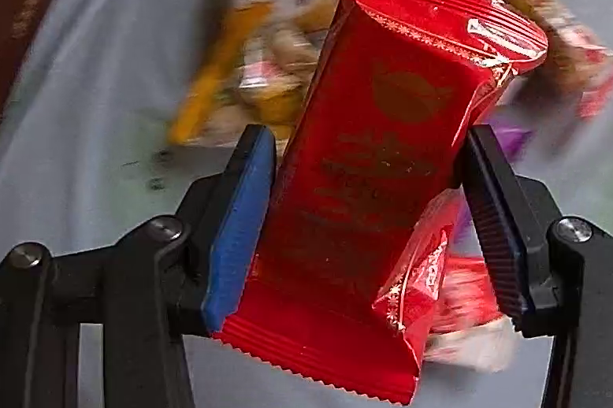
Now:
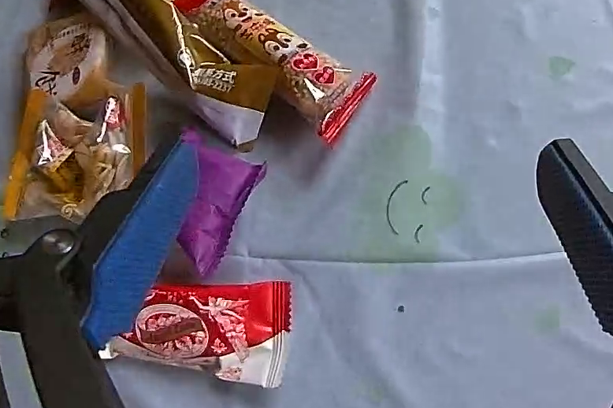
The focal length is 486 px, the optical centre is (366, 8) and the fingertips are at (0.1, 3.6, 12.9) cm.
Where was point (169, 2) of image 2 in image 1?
out of view
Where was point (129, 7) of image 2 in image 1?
out of view
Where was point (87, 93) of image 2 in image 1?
[314, 18]
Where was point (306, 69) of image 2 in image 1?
[575, 44]
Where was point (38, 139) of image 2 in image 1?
[240, 59]
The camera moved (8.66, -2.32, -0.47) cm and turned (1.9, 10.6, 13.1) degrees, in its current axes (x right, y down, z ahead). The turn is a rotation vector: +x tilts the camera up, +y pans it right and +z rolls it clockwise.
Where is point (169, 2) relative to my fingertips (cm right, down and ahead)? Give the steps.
Match in image 1: out of view, so can't triangulate
Depth ≈ 24.1 cm
Right of the camera ≈ -10.3 cm
Down from the camera ≈ -0.3 cm
From the fingertips = (right, down, depth) - fingertips = (-10.3, -0.3, 24.1) - (0.1, 3.6, 12.9) = (-10.4, -3.9, 11.2) cm
Is that point where the fingertips would close? no
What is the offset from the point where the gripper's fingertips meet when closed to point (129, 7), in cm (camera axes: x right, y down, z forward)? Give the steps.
Match in image 1: out of view, so can't triangulate
Depth ≈ 24.6 cm
Right of the camera ≈ -13.1 cm
Down from the camera ≈ 0.0 cm
From the fingertips = (right, down, depth) - fingertips = (-13.1, 0.0, 24.6) - (0.1, 3.6, 12.9) = (-13.2, -3.6, 11.7) cm
Is that point where the fingertips would close? no
